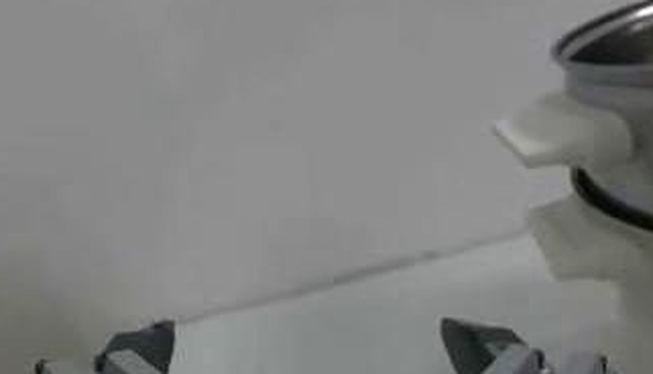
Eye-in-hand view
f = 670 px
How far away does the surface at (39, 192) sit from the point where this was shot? 682 mm
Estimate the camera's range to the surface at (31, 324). 725 mm
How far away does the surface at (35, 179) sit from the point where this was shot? 679 mm
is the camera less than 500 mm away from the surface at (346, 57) Nope
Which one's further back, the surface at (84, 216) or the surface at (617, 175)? The surface at (84, 216)
